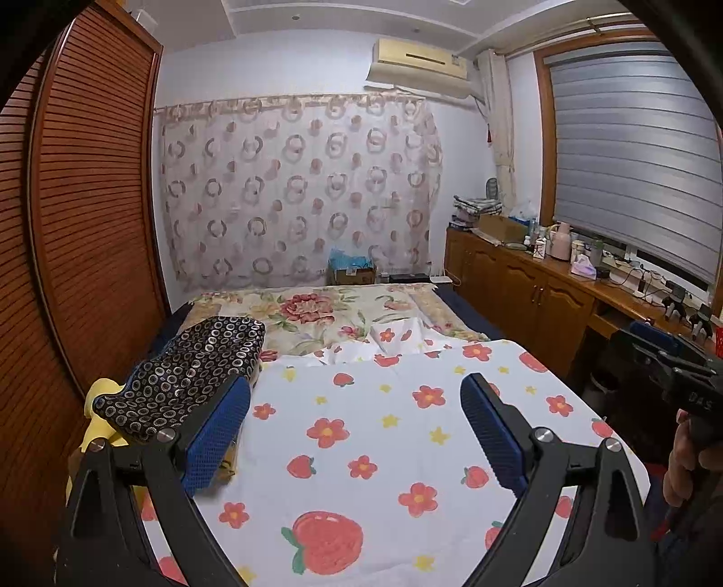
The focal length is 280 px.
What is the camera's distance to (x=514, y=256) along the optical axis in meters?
1.550

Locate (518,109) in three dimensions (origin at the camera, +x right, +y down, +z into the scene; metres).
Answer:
(1.317, -1.551, 1.553)

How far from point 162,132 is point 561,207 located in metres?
3.063

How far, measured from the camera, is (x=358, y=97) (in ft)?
5.751

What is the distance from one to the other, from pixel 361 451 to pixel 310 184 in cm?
199.6

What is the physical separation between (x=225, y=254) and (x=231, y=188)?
0.521 m

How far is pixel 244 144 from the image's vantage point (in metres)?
1.729

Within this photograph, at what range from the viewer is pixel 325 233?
2.123 m

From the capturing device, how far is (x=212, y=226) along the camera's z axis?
6.256 feet

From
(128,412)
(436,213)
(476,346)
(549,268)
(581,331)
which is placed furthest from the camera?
(436,213)

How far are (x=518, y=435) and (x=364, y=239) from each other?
219.5cm

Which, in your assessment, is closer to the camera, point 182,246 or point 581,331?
point 581,331

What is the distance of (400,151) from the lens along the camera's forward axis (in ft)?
6.477

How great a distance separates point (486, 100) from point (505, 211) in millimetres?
1029

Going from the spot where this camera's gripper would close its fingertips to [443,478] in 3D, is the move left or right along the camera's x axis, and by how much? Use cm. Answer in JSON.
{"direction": "right", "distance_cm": 10.6}

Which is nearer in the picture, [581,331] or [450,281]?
[581,331]

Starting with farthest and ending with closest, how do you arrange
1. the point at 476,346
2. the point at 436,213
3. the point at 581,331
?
the point at 436,213 → the point at 581,331 → the point at 476,346

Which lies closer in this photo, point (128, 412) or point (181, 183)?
point (128, 412)

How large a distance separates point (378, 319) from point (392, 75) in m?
1.853

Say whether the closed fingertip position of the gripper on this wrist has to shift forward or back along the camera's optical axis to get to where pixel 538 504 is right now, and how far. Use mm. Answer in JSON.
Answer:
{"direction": "back", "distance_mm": 85}

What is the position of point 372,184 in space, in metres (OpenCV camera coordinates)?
(0.138, -0.918, 2.048)

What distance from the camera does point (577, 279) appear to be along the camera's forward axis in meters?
1.107

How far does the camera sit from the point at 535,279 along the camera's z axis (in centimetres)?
138.5

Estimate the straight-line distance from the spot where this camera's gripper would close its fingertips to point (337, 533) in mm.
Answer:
215

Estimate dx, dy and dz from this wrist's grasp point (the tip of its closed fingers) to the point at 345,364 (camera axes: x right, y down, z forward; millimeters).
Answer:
(-15, 76, 358)

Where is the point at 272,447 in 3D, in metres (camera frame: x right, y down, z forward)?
(-0.105, 0.186, 0.312)

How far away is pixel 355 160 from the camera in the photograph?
195.7 centimetres
